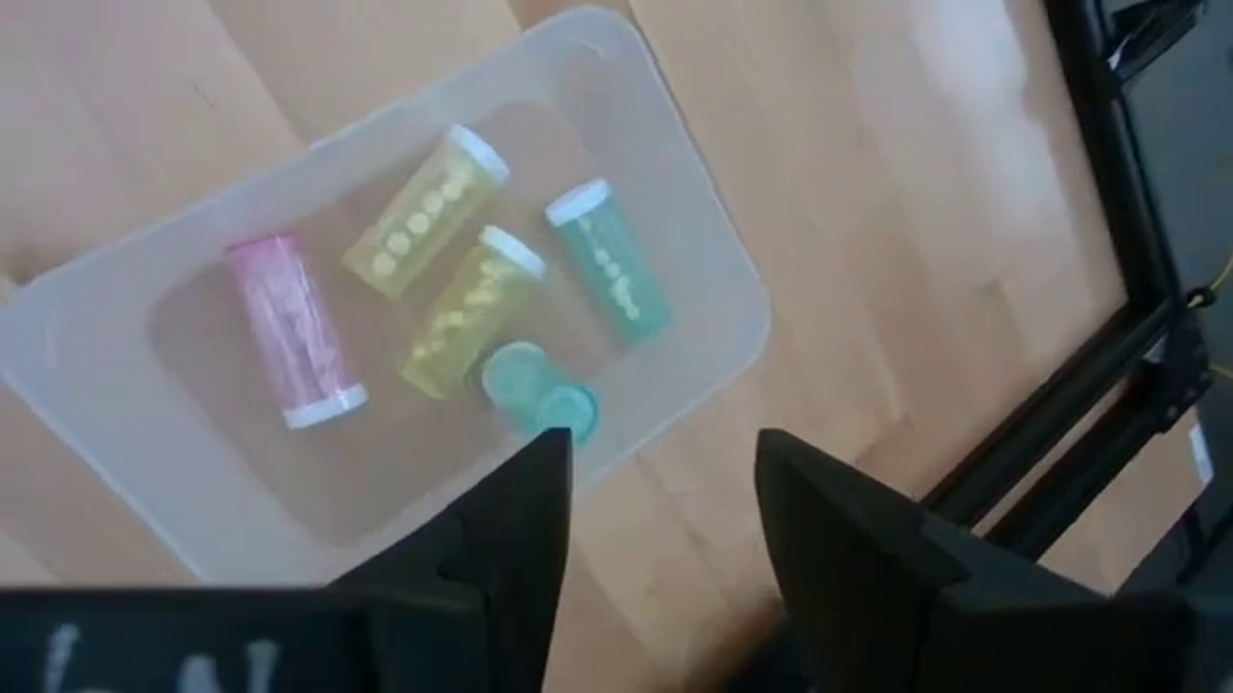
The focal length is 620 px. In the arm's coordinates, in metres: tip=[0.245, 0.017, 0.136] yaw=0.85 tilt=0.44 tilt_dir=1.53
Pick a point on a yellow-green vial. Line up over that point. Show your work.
Yellow-green vial: at (459, 176)
Spot straight below the gripper: (512, 362)
Offset right in the image ≈ -0.020 m
Offset up in the image ≈ 0.071 m
Image right, in the arm's axes = (cos(yaw), sin(yaw)) = (cos(0.85), sin(0.85)) = (0.660, 0.751)
Image up, in the arm's axes = (-sin(yaw), cos(yaw)) = (-0.751, 0.660)
Move = offset right * image right + offset up * image up = -0.020 * (0.660, 0.751) + 0.071 * (-0.751, 0.660) = (-0.067, 0.032) m
Goal = tip + move = (0.245, 0.017) + (-0.067, 0.032) = (0.178, 0.049) m
Distance to move = sqrt((-0.067)^2 + 0.032^2) = 0.074 m
Lined up to begin with (within 0.02 m)? 0.074 >= 0.02, so no
